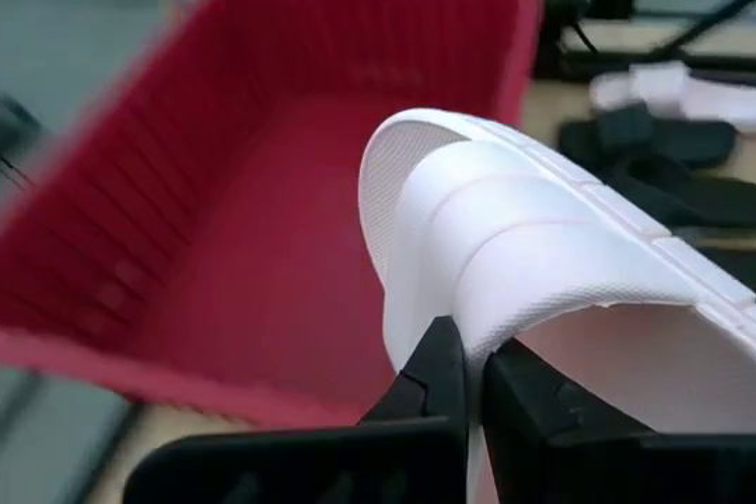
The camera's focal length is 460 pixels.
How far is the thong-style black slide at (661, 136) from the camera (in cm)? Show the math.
True size ≈ 24.4 cm
Opposite edges: (557, 139), (735, 134)
Size in the image = sqrt((735 - 557)^2 + (139 - 134)^2) = 178 px
Distance = focal length * true size / size in the image = 460 * 24.4 / 178 = 63.1 cm
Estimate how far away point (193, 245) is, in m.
0.612
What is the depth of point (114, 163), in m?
0.476
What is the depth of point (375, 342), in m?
0.522
